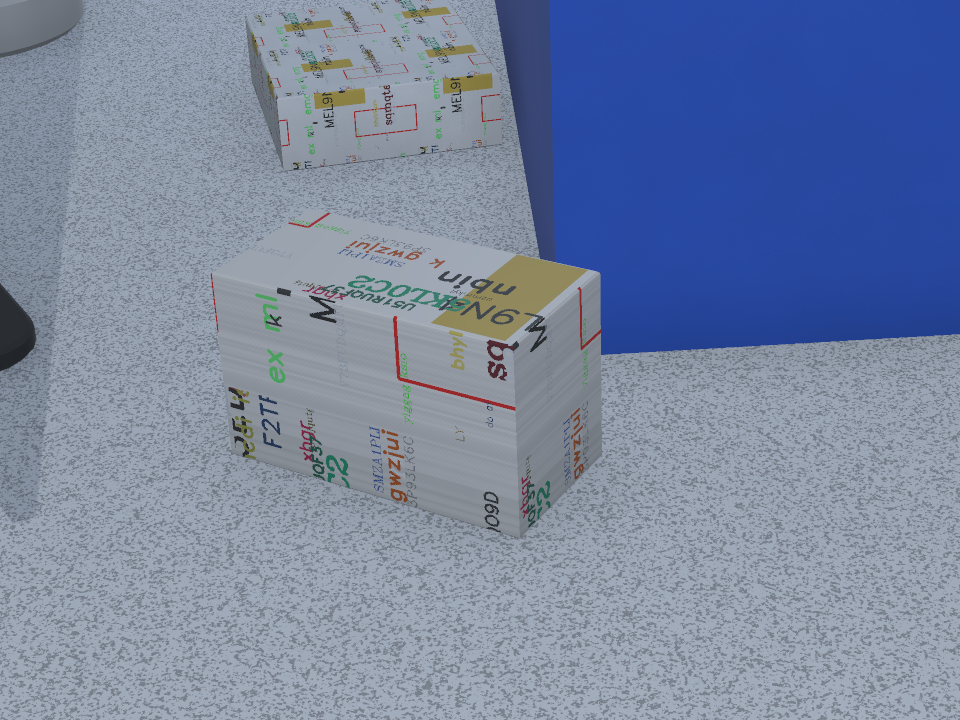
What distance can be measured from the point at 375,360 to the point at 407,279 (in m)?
0.032

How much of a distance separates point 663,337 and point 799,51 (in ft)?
0.422

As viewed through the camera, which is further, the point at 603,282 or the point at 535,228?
the point at 535,228

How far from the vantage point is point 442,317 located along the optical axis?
25.37 inches

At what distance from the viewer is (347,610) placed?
63.0 centimetres

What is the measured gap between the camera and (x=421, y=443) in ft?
2.183

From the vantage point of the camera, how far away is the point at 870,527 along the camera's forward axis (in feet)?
2.165

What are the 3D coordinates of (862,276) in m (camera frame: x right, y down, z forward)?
(0.153, -0.033, 0.764)

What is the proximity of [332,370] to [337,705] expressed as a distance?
5.25 inches

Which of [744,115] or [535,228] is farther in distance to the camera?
[535,228]

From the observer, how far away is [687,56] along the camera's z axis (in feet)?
2.350

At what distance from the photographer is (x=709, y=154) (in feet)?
2.414

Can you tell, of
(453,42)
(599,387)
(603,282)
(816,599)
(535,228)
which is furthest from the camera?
(453,42)

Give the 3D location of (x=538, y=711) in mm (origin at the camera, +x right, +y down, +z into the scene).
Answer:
(18, 107, 580)

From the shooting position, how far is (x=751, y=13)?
0.709 metres

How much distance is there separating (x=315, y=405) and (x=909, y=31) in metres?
0.262

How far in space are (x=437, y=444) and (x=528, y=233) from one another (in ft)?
0.781

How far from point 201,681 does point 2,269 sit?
0.330 metres

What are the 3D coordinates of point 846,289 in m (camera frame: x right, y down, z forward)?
(0.147, -0.028, 0.767)

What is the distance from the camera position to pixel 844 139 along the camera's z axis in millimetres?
736

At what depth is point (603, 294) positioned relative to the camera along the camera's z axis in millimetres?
763

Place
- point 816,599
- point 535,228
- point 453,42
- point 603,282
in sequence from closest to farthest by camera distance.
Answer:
point 816,599 < point 603,282 < point 535,228 < point 453,42
